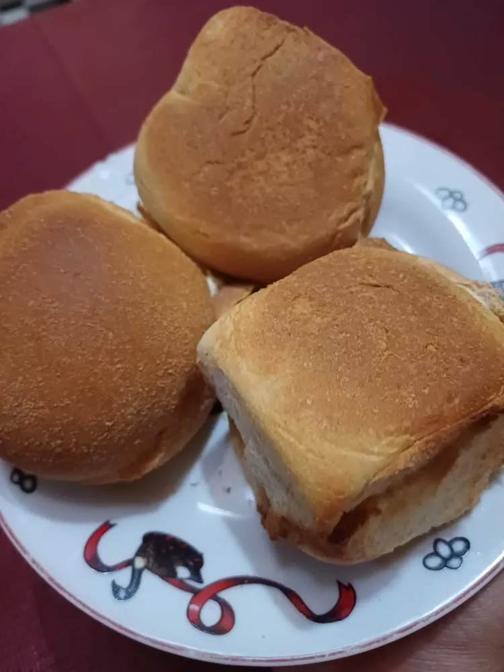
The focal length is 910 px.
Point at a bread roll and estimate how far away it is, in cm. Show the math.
Position in the image: (261, 150)
Edges: (245, 279), (277, 19)
Size in the image = √((277 - 245)² + (279 - 19)²) = 262 px
True size ≈ 7.8 cm
Distance from the camera = focal length × true size / size in the image = 910 × 7.8 / 262 = 27.1 cm
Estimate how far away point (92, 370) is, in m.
0.243
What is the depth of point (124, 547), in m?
0.255
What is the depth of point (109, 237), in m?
0.257
